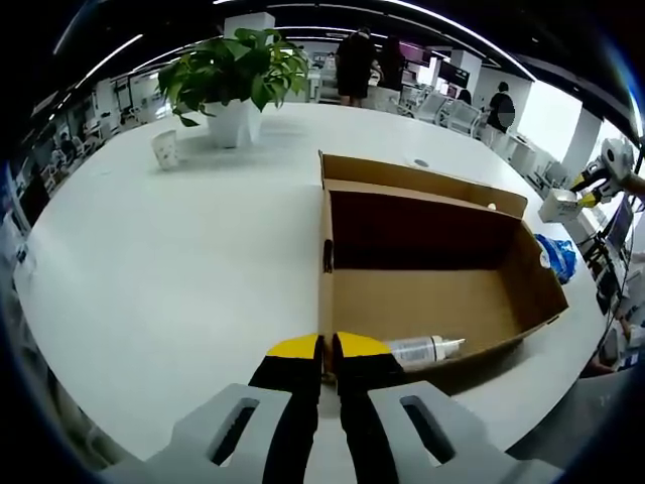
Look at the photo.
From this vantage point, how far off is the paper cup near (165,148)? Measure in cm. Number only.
34.0
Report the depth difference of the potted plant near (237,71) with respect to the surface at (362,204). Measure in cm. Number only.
8.5
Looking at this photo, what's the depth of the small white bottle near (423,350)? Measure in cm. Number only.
15.7
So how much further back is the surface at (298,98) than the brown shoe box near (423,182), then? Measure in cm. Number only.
210.7
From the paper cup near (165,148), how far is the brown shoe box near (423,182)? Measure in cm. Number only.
54.8
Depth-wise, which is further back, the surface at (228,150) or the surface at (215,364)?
surface at (228,150)
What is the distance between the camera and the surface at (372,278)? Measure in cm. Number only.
23.8
